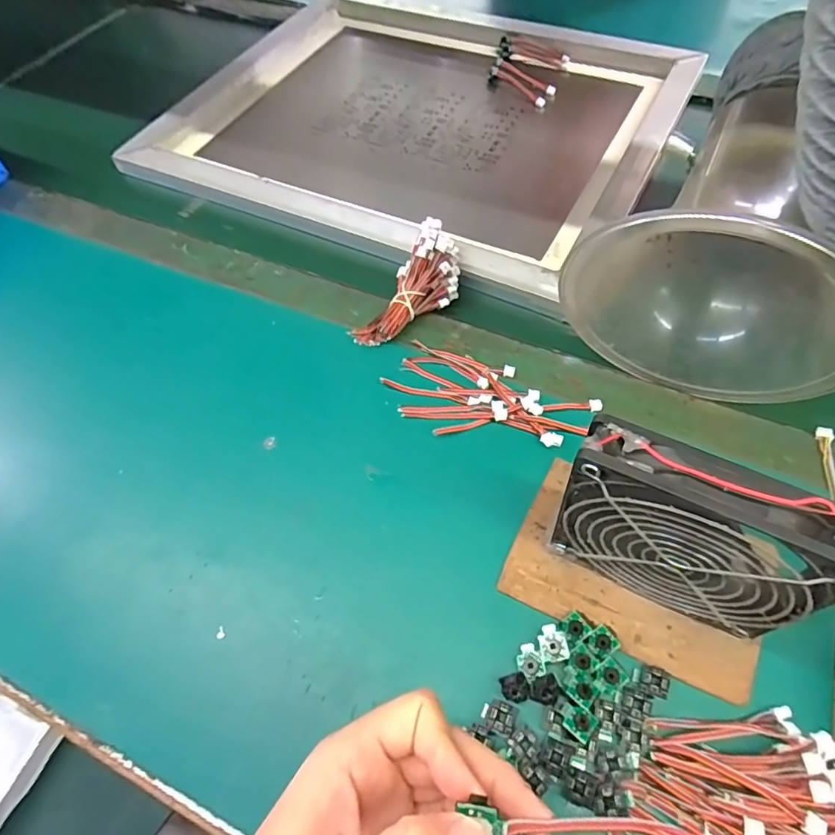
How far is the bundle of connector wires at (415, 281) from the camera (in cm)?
42.7
